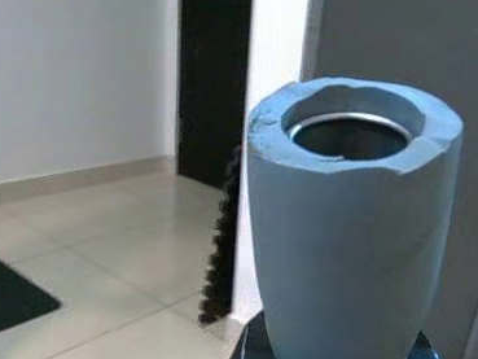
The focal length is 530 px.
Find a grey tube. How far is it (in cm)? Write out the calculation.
Location: (360, 315)
Edge pixels: (258, 279), (430, 303)
Apparent span = sqrt((430 - 258)^2 + (303 - 279)^2) = 174 px
True span ≈ 2.1 cm
Distance from the camera = focal length * true span / apparent span = 530 * 2.1 / 174 = 6.4 cm
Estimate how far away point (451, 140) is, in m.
0.060
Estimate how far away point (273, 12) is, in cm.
112.8
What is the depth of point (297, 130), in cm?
7.0
